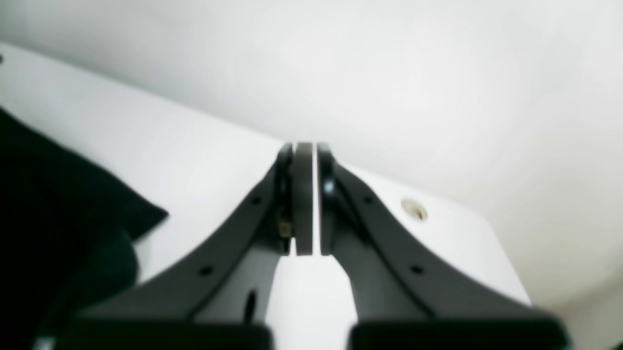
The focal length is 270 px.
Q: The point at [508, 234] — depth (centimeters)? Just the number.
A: 80.0
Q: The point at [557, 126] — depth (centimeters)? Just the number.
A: 57.4
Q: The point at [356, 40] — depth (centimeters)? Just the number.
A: 49.8
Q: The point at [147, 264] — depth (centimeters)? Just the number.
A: 32.7
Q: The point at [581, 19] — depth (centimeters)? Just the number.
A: 45.9
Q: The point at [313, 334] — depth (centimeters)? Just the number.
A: 34.2
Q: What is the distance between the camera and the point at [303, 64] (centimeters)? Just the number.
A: 53.3
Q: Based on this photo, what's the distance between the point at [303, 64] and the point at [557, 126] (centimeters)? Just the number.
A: 56.5
